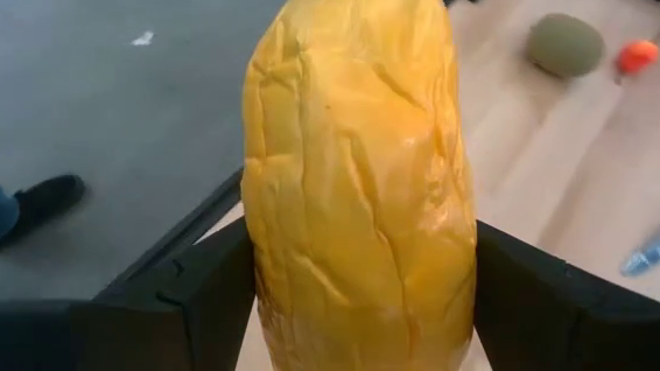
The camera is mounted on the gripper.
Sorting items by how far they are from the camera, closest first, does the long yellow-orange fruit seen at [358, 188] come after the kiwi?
No.

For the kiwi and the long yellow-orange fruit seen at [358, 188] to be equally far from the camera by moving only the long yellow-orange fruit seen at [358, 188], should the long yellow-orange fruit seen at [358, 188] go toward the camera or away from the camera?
Away from the camera.

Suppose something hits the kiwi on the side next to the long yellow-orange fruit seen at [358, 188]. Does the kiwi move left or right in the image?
Right.

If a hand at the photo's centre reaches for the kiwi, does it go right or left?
Right.

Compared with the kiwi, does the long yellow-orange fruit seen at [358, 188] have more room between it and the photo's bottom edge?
No.

